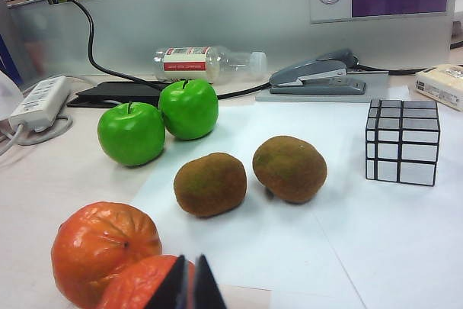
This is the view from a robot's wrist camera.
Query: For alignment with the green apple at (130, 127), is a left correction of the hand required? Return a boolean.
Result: True
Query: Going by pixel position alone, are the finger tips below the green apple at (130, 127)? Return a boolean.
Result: True.
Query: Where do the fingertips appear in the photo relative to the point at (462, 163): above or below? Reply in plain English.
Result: The fingertips appear below the point at (462, 163) in the photo.
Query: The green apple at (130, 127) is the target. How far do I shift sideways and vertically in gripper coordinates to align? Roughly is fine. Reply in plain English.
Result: To center the green apple at (130, 127) on the tool axis, the gripper moves 0.10m to the left and 0.13m down.
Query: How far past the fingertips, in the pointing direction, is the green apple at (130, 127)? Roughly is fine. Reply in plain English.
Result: Depth-wise, along the approach, the green apple at (130, 127) lies in front of the fingers by 0.28m.
